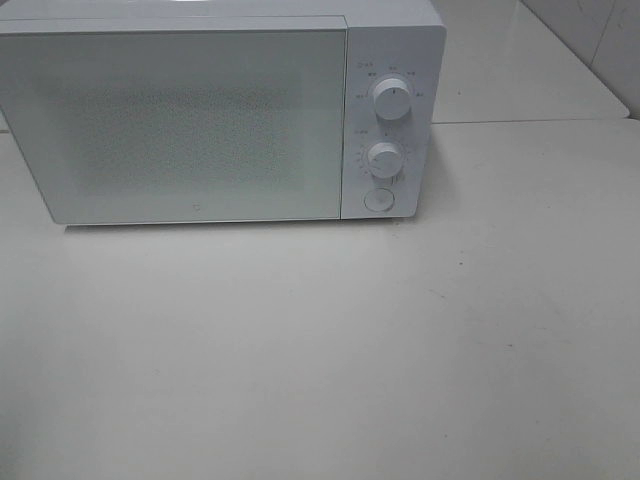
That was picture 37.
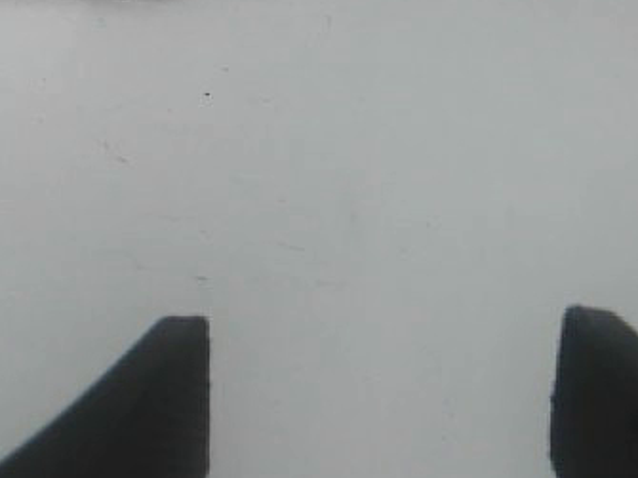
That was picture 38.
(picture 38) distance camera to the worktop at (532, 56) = 0.508 meters
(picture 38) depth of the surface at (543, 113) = 0.483 meters
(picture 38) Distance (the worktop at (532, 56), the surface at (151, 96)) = 0.205 meters
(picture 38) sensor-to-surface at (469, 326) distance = 0.414 meters
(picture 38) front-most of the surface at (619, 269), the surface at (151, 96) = the surface at (619, 269)
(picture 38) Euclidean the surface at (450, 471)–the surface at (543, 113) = 0.197 meters
